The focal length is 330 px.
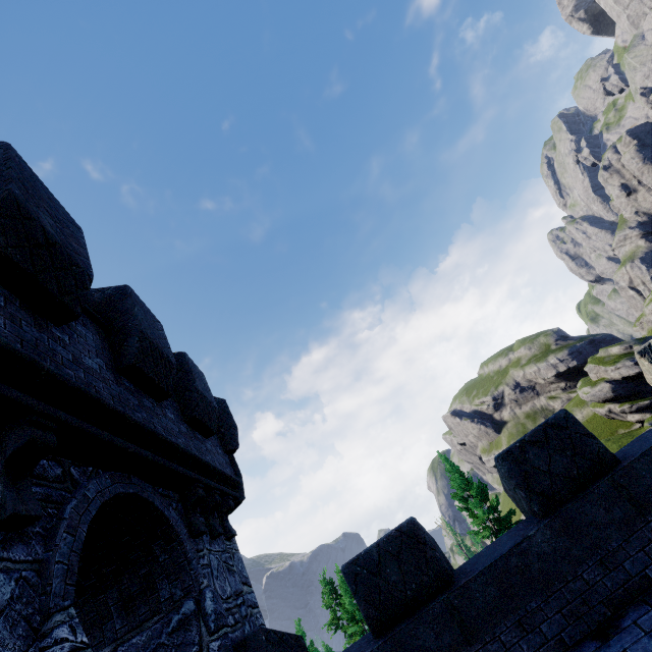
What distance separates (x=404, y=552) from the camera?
187 inches

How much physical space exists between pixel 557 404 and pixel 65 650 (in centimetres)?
8435

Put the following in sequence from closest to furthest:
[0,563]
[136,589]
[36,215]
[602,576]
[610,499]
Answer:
[0,563] → [36,215] → [602,576] → [610,499] → [136,589]

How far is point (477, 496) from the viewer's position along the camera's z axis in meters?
30.8

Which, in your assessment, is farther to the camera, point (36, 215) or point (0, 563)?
point (36, 215)

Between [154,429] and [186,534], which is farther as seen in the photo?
[186,534]

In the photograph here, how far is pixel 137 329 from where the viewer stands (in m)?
5.38

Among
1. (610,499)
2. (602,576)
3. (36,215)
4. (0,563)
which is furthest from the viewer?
(610,499)

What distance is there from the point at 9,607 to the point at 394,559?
14.1 feet

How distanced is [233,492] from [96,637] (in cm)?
374

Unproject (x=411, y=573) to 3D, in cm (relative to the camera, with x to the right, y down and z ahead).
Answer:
(121, 352, 464)

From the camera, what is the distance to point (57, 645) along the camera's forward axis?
8.14 feet

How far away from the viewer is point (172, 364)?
20.8 ft

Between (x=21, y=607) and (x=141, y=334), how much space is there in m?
3.58

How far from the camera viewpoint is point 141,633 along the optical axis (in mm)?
4844

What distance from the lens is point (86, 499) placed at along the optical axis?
11.8ft

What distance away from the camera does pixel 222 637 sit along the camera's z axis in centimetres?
481

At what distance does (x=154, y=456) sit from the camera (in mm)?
4934

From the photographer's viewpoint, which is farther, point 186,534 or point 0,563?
point 186,534

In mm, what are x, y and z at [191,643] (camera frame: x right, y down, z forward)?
(-1968, 4628, 4754)

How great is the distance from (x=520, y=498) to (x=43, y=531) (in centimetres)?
594

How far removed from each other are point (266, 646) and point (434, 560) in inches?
109

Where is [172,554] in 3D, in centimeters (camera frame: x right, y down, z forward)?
(-246, 367, 523)
